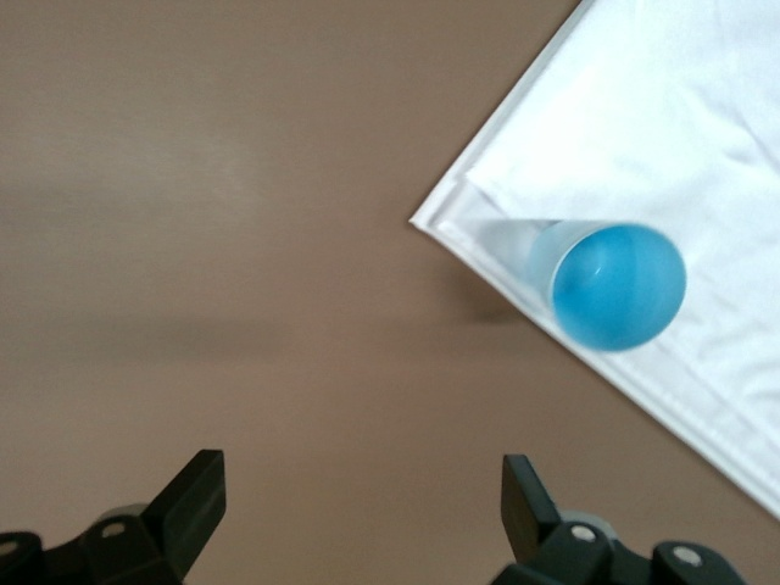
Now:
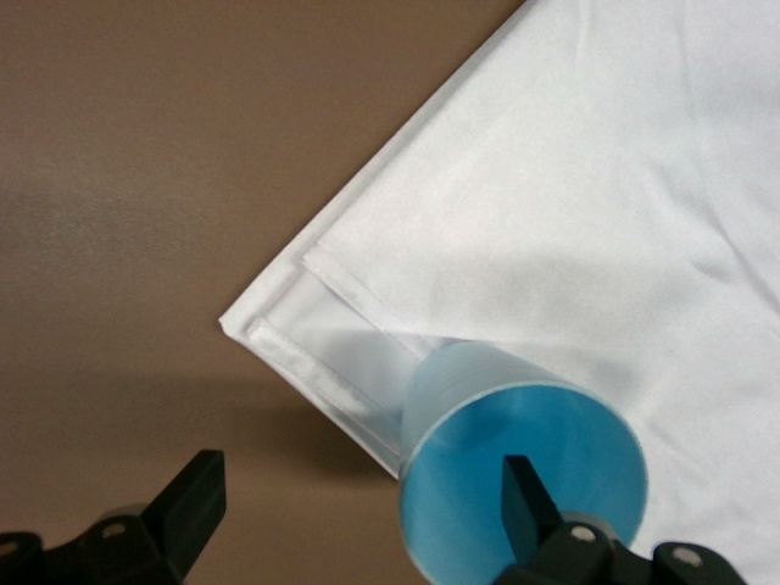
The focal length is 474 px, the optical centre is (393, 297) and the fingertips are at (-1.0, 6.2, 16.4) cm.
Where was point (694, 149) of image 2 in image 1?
[724, 69]
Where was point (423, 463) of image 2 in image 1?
[555, 291]
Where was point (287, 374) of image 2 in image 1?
[456, 250]
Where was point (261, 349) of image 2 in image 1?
[444, 233]
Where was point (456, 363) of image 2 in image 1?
[564, 229]
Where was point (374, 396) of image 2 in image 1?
[508, 261]
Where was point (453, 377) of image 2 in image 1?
[566, 234]
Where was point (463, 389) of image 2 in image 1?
[574, 238]
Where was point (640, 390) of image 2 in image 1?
[686, 246]
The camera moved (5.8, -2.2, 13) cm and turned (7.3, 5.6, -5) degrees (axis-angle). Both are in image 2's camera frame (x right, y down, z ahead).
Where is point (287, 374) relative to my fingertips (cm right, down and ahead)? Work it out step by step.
Match in image 1: (456, 250)
Lens distortion: small
Corrected for the turn = (456, 250) rotated by (-7.3, -5.6, 5) degrees = (410, 314)
Shift in x = 410 - 287 = 123 px
Pixels from centre = 410 - 393 = 17 px
Depth = (focal length × move right - pixels from centre × move ahead) / shift = (474 × 5.8 - 17 × 13) / 123 = (2749.2 - 221) / 123 = 2528.2 / 123 = 20.6 cm
Right of the camera = (x - centre x) × depth / focal length = (287 - 393) × 20.6 / 474 = -4.6 cm
Down from the camera = (y - centre y) × depth / focal length = (374 - 297) × 20.6 / 474 = 3.3 cm
Offset = (right, down, depth) - fingertips = (-4.6, 3.3, 20.6) - (-1.0, 6.2, 16.4) = (-3.6, -2.9, 4.2) cm
Between the fingers? no
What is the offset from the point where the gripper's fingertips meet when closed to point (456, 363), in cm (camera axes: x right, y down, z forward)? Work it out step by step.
Match in image 1: (564, 229)
Lens distortion: small
Corrected for the turn = (564, 229) rotated by (-7.3, -5.6, 5) degrees = (515, 303)
Shift in y = 303 - 363 = -60 px
Pixels from centre = 303 - 297 = 6 px
Depth = (focal length × move down - pixels from centre × move ahead) / shift = (474 × (-2.2) - 6 × 13) / (-60) = (-1042.8 - 78) / (-60) = -1120.8 / (-60) = 18.7 cm
Right of the camera = (x - centre x) × depth / focal length = (456 - 393) × 18.7 / 474 = 2.5 cm
Down from the camera = (y - centre y) × depth / focal length = (363 - 297) × 18.7 / 474 = 2.6 cm
Offset = (right, down, depth) - fingertips = (2.5, 2.6, 18.7) - (-1.0, 6.2, 16.4) = (3.5, -3.6, 2.3) cm
Between the fingers? no
